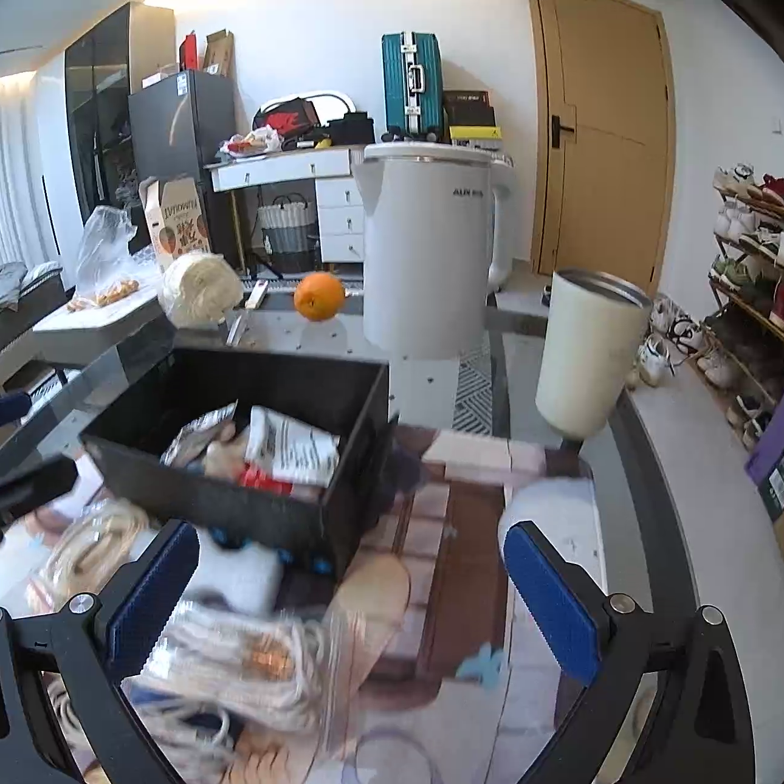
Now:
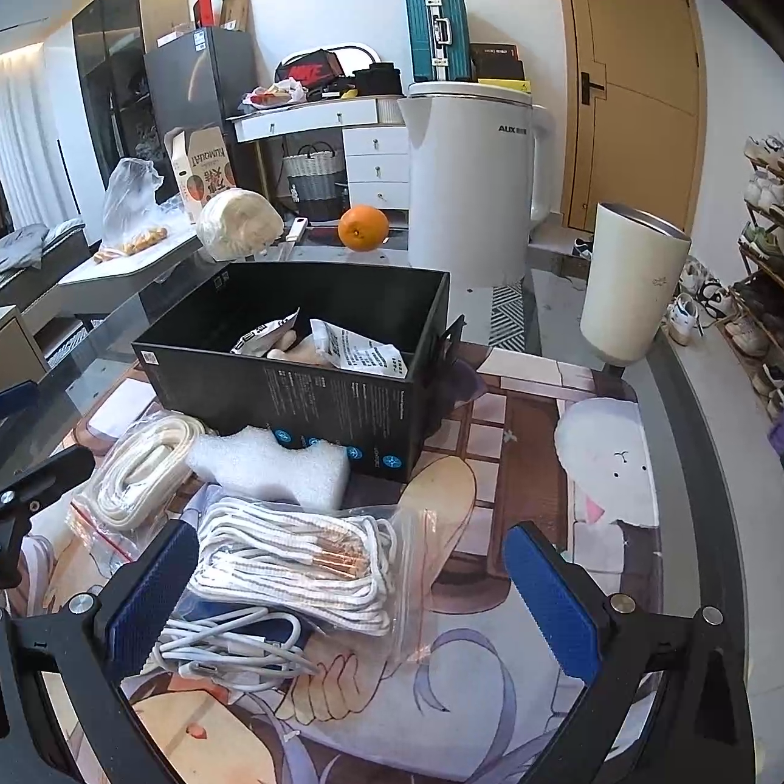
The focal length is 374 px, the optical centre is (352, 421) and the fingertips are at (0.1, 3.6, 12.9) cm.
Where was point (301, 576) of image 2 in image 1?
[231, 676]
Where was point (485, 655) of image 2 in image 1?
[412, 752]
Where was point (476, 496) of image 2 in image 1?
[410, 596]
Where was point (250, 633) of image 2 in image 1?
[186, 723]
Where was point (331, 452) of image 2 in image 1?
[263, 555]
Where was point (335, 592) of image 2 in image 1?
[262, 692]
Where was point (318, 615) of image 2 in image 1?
[246, 713]
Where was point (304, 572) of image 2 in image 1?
[234, 672]
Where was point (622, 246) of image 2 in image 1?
[577, 317]
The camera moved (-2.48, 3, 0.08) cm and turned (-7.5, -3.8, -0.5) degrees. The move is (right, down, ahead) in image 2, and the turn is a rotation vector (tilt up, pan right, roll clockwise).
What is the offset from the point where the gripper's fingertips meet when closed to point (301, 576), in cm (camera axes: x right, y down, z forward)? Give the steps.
Match in image 1: (231, 676)
Lens distortion: too large to triangulate
Depth ≈ 15.1 cm
Right of the camera ≈ -2.2 cm
Down from the camera ≈ 6.7 cm
Offset = (right, down, depth) − fingertips = (-2.2, 6.7, 15.1) − (0.1, 3.6, 12.9) = (-2.3, 3.1, 2.2) cm
If I closed now, would that point be between the fingertips? no
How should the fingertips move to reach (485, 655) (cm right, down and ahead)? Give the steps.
Match in image 1: (412, 752)
Lens distortion: too large to triangulate
Depth ≈ 13.5 cm
Right of the camera ≈ 5.9 cm
Down from the camera ≈ 10.4 cm
Offset = (right, down, depth) − fingertips = (5.9, 10.4, 13.5) − (0.1, 3.6, 12.9) = (5.8, 6.8, 0.6) cm
If I closed now, would that point be between the fingertips? no
